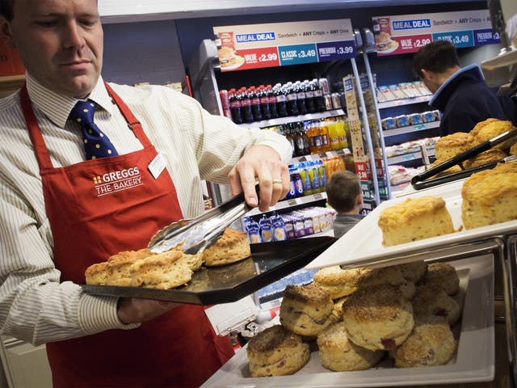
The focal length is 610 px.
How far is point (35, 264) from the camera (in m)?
1.47
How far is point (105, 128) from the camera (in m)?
1.70
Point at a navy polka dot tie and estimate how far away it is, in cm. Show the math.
Location: (91, 131)
Edges: (78, 101), (103, 157)
Size in pixels = √((103 - 78)² + (157 - 101)²) = 61 px
True size ≈ 16.5 cm
Depth = focal length × true size / size in pixels = 610 × 16.5 / 61 = 165.0 cm
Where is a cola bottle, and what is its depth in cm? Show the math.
Location: (235, 107)
Edges: (230, 89), (238, 123)
Size in pixels = √((238 - 230)² + (123 - 89)²) = 35 px
True size ≈ 21.0 cm
Depth = focal length × true size / size in pixels = 610 × 21.0 / 35 = 366.0 cm
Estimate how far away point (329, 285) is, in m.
1.34
